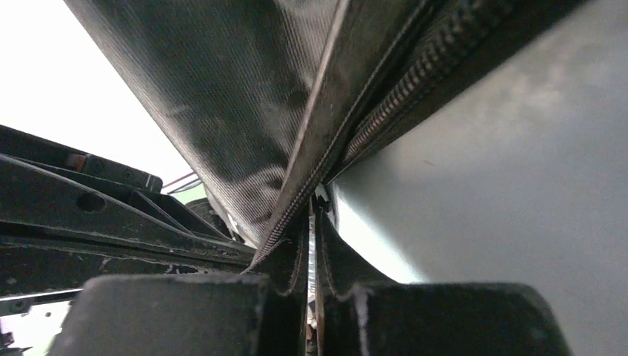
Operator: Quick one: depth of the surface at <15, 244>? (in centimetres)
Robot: 11.2cm
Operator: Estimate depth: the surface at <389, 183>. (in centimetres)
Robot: 9.3cm
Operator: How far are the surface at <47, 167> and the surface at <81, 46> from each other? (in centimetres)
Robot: 46.5cm
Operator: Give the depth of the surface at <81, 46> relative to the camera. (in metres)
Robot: 0.480m
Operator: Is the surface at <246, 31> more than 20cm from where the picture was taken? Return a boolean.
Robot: False
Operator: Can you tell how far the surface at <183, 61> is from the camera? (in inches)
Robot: 3.2in
